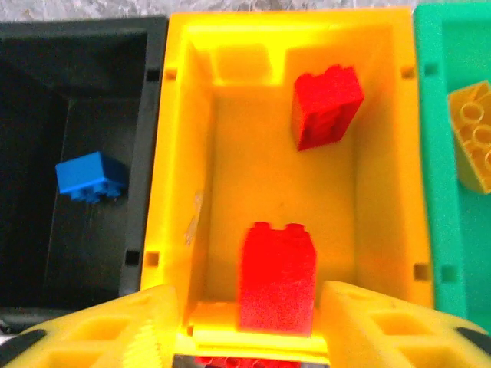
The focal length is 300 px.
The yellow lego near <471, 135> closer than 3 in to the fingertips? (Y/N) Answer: N
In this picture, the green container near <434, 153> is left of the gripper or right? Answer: right
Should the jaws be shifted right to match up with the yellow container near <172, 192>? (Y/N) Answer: N
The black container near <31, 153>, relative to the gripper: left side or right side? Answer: left
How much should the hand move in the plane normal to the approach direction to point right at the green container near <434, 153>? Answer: 8.0 cm to the right and 2.9 cm up
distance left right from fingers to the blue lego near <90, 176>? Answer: 10.1 cm to the left
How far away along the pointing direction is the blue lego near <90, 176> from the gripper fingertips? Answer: 10.7 cm
